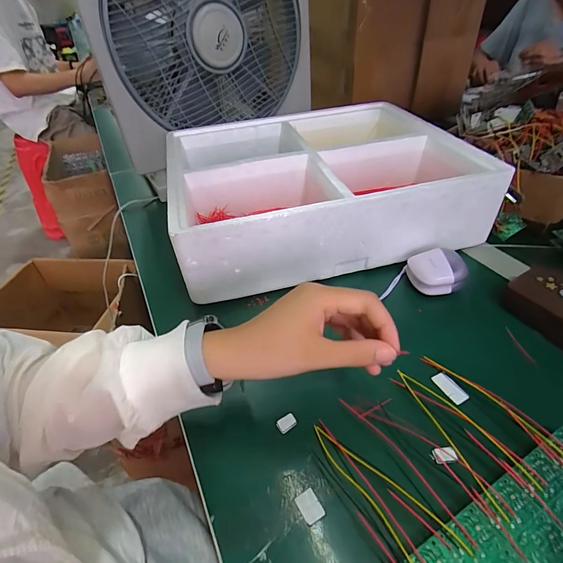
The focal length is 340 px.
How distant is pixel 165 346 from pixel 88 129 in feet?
5.549

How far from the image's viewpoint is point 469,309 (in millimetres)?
385

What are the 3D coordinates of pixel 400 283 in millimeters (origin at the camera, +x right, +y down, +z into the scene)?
(145, 2, 416)

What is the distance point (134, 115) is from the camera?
56.9 centimetres

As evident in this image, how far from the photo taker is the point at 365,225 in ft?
1.240

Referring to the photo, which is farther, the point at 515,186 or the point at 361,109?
the point at 361,109

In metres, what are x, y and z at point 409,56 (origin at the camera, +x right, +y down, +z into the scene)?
(0.291, -0.514, 0.781)

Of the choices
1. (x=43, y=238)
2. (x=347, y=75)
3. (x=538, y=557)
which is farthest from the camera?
(x=43, y=238)

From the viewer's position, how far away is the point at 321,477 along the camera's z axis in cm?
26.0

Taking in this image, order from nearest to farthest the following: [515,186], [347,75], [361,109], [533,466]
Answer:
[533,466] < [515,186] < [361,109] < [347,75]

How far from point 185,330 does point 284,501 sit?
145 mm

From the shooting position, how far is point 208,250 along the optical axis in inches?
13.72

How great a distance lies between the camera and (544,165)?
0.440m

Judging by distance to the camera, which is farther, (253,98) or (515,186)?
(253,98)

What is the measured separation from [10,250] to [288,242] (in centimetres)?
208.5

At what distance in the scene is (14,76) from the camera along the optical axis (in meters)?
1.333

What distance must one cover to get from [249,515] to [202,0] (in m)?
0.652

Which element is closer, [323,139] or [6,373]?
[6,373]

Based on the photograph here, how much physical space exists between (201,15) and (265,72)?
0.440ft

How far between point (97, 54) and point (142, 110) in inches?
3.58

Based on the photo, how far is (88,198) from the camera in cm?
115.3

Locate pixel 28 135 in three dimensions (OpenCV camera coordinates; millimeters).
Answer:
(-1167, -671, 1578)

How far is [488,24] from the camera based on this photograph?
114.3 centimetres
